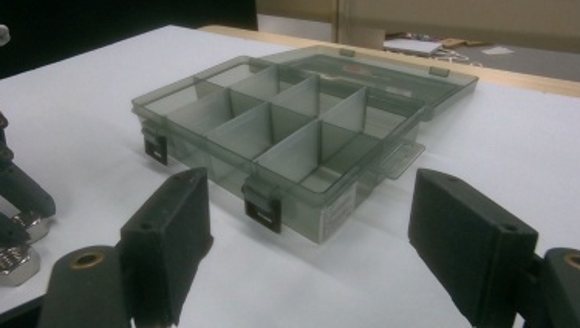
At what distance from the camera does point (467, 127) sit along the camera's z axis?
29.4 centimetres

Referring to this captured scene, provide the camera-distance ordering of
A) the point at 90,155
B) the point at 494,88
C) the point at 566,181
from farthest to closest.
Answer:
the point at 494,88 → the point at 90,155 → the point at 566,181

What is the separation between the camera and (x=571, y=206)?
0.215 metres

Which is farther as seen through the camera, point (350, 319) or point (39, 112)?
point (39, 112)

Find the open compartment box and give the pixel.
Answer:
(300, 127)

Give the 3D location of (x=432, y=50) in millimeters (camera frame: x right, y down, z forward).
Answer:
(936, -748, 2239)

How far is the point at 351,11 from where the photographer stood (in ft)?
5.655

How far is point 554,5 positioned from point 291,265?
162.2 centimetres

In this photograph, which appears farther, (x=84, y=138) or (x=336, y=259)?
(x=84, y=138)

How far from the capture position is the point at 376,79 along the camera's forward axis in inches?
14.73

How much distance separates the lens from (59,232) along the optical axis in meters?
0.216

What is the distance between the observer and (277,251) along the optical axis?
0.196 metres

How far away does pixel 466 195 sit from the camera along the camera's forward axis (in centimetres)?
8.0

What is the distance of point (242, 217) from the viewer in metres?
0.220

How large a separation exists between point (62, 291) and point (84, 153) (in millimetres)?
281

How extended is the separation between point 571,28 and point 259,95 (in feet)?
5.055

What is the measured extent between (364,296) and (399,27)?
5.649ft

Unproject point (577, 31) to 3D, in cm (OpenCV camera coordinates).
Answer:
(108.3, -49.8, 130.0)
